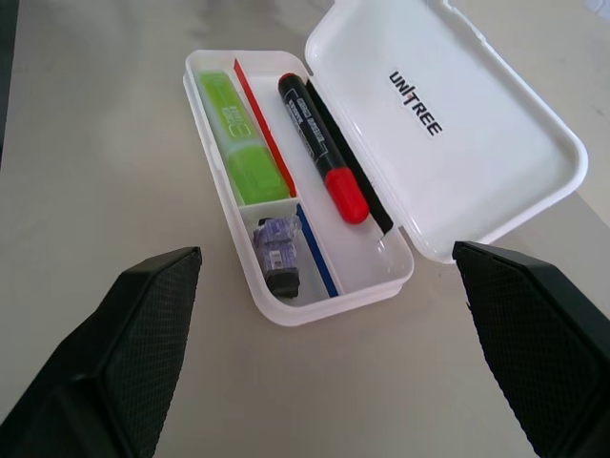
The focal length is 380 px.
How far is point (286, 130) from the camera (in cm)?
26.2
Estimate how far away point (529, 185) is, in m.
0.18
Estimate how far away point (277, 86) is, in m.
0.28
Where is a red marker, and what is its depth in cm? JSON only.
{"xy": [337, 176], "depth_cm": 22.6}
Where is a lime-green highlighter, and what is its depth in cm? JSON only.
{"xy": [259, 181], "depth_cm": 20.9}
